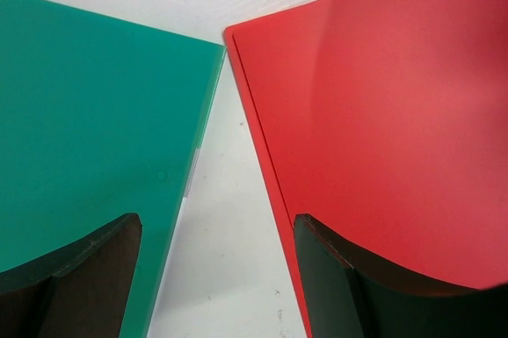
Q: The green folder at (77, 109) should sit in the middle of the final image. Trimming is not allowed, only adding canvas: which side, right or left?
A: left
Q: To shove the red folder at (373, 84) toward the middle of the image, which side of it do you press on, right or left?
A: right
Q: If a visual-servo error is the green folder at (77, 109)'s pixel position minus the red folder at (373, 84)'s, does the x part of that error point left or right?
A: left
